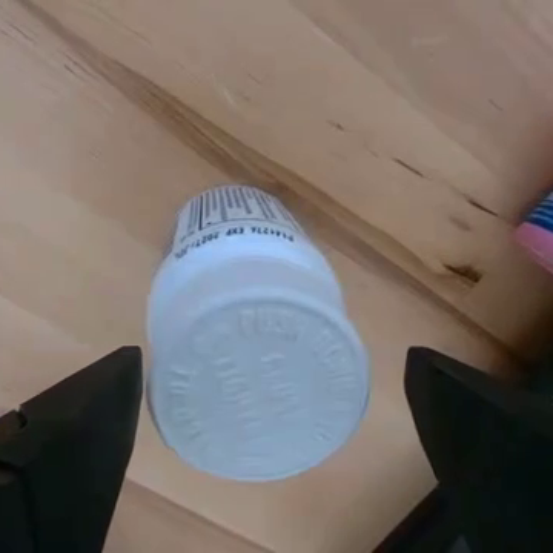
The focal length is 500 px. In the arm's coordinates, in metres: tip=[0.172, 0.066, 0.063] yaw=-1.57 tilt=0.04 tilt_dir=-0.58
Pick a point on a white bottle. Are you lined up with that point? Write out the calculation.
White bottle: pixel (258, 381)
Where the gripper would land: (280, 363)
Gap right in the picture: about -0.006 m
Gap up in the picture: about 0.005 m (measured parallel to the ground, though from here the point appears below the landing spot)
Picture right, in the arm's axes = (cos(yaw), sin(yaw)) = (cos(-1.57), sin(-1.57)) = (0.001, -1.000)
Picture up, in the arm's axes = (-sin(yaw), cos(yaw)) = (1.000, 0.001)
Move = gap right * picture right + gap up * picture up = -0.006 * (0.001, -1.000) + 0.005 * (1.000, 0.001) = (0.005, 0.006) m
New position = tip + move = (0.172, 0.066) + (0.005, 0.006) = (0.177, 0.072) m
Length of the move = sqrt(0.005^2 + 0.006^2) = 0.008 m
Lined up (within 0.02 m)? 0.008 < 0.02, so yes
